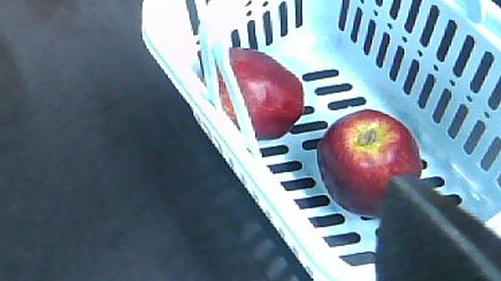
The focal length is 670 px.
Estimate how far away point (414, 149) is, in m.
0.47
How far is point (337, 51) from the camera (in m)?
0.60
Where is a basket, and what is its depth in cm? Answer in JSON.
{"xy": [366, 10], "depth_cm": 53.8}
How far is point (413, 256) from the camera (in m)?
0.11
